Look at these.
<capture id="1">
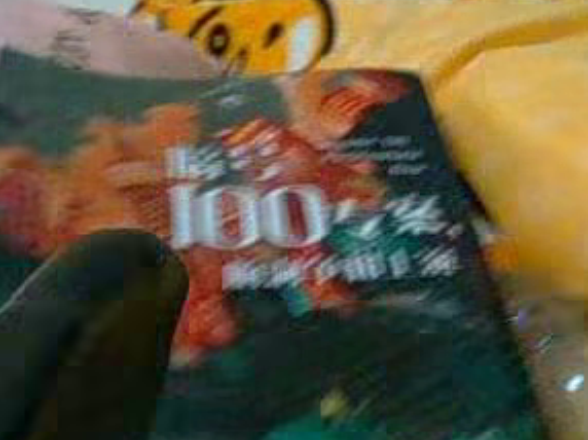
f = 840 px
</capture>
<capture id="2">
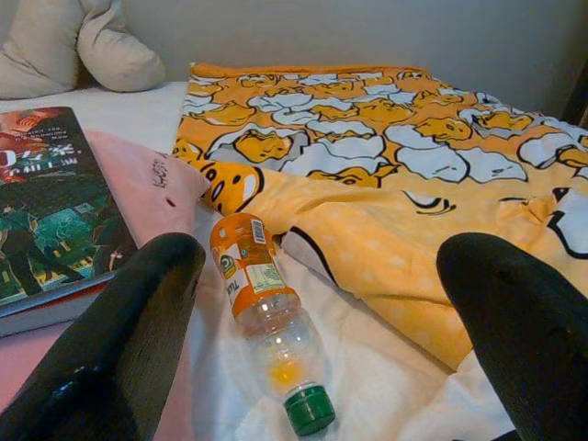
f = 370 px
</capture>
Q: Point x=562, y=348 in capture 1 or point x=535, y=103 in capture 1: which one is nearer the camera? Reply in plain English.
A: From the camera's viewpoint, the closer of point x=562, y=348 in capture 1 and point x=535, y=103 in capture 1 is point x=562, y=348 in capture 1.
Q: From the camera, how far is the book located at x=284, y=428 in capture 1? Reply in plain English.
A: The scene depth at the book located at x=284, y=428 in capture 1 is 190 millimetres.
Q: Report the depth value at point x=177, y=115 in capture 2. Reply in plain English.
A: The z-distance from the camera to point x=177, y=115 in capture 2 is 841 millimetres.
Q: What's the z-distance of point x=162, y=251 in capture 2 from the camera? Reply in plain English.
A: Point x=162, y=251 in capture 2 appears at a camera distance of 86 millimetres.
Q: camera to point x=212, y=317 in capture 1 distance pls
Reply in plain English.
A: The z-distance from the camera to point x=212, y=317 in capture 1 is 211 millimetres.
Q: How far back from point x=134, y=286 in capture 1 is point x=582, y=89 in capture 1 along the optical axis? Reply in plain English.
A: Relative to point x=134, y=286 in capture 1, point x=582, y=89 in capture 1 is further back by 187 millimetres.
